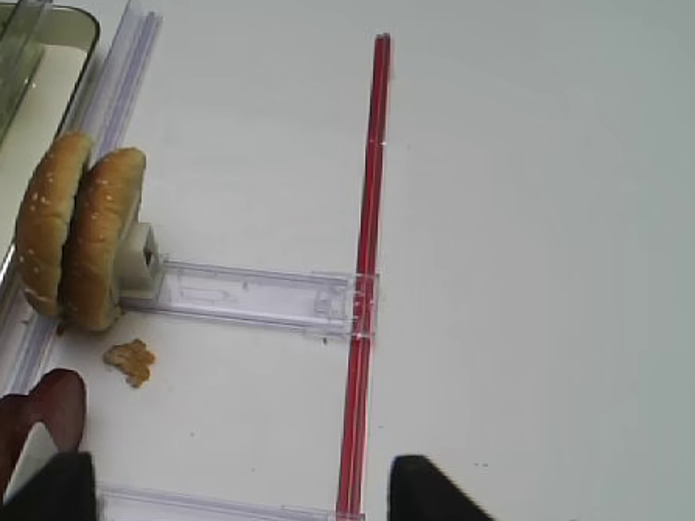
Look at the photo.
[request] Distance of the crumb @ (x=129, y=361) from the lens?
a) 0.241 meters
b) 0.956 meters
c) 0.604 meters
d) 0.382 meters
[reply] d
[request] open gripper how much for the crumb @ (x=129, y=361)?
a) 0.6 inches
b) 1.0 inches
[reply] b
